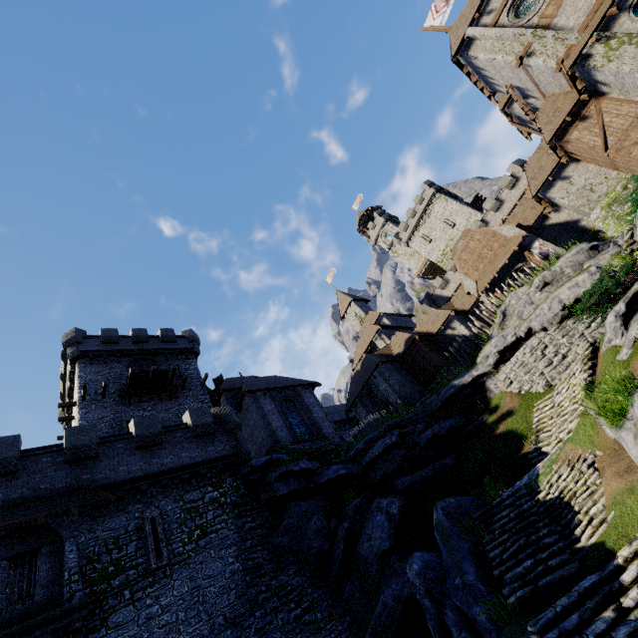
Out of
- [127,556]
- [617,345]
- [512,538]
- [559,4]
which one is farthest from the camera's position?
[559,4]

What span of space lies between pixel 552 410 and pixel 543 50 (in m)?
22.3

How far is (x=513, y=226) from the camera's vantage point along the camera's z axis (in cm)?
2659

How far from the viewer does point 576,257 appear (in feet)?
56.5

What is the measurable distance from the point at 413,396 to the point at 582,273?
1534cm

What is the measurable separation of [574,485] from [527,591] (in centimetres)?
343

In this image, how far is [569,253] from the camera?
17.5 m

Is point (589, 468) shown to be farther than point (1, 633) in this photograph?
No

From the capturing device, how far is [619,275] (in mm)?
10766

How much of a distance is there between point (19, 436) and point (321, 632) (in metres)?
16.3

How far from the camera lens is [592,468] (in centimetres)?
956

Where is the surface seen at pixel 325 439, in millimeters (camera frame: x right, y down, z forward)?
(479, 8885, 23594)

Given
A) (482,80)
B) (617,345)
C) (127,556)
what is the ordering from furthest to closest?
(482,80) > (127,556) > (617,345)

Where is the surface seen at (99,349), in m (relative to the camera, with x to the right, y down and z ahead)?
(-19.57, 2.71, 28.41)

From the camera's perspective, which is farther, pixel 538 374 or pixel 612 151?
pixel 612 151

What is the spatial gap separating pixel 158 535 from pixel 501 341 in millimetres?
20846

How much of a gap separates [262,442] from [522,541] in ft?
52.5

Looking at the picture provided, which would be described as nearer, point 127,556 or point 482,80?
point 127,556

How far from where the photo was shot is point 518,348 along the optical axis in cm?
1892

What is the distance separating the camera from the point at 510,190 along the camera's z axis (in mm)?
40344

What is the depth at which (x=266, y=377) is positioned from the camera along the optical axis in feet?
94.0

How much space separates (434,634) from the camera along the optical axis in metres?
10.8

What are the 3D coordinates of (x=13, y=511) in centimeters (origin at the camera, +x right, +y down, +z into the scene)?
(-1231, 777, 1285)
